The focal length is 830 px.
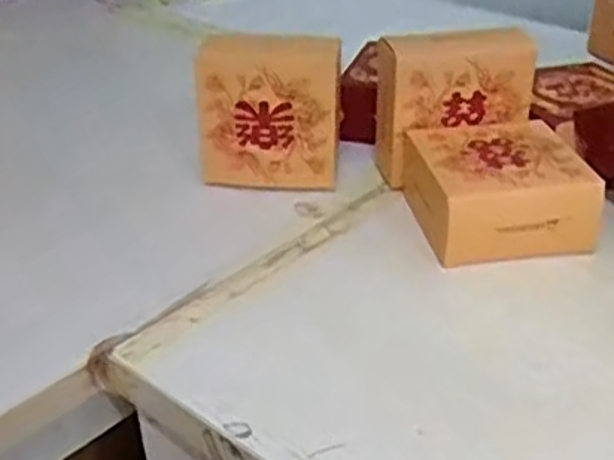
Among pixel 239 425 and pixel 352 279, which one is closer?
pixel 239 425

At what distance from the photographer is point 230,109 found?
610 mm

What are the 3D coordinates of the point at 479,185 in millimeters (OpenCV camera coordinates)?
(107, -28, 518)

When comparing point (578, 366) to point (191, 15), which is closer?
point (578, 366)

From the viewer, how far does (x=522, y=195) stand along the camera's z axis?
19.97 inches

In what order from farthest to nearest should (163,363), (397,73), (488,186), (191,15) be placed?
(191,15), (397,73), (488,186), (163,363)

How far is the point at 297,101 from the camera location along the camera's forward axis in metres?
0.591

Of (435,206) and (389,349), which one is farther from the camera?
(435,206)

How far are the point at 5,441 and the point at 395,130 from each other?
0.329m

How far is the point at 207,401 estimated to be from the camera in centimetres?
42.0

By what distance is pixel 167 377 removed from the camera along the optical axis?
0.442 meters

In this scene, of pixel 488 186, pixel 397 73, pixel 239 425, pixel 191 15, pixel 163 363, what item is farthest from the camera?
pixel 191 15

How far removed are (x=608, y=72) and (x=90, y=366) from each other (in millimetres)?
487

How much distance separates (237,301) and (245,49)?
0.192m

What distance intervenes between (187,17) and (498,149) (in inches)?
22.48

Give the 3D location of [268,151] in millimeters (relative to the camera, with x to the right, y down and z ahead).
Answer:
(-28, -58, 615)

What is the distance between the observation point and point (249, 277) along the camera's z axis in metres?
0.529

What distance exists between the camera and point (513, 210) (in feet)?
1.679

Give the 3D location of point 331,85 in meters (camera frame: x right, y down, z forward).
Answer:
(0.018, -0.103, 0.596)

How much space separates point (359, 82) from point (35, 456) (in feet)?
1.308

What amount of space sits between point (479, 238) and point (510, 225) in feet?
0.068

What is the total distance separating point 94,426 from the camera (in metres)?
0.496

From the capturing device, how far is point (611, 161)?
57.1 cm
